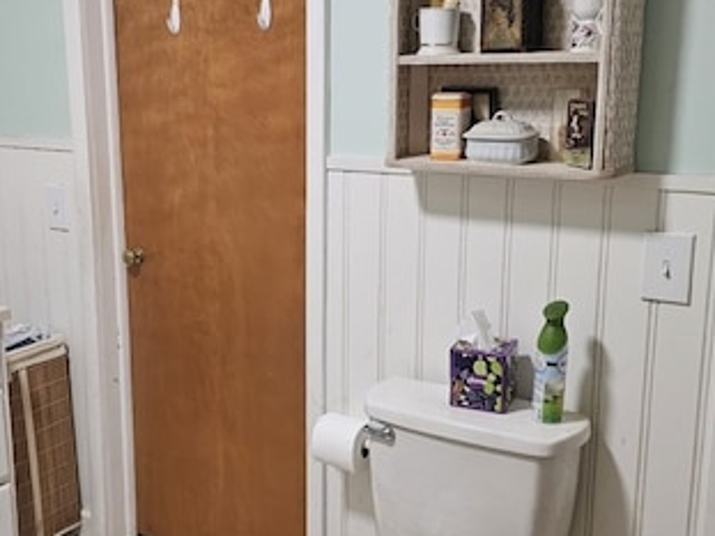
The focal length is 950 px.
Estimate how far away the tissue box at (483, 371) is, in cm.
189.2
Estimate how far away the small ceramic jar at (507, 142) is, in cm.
178.5
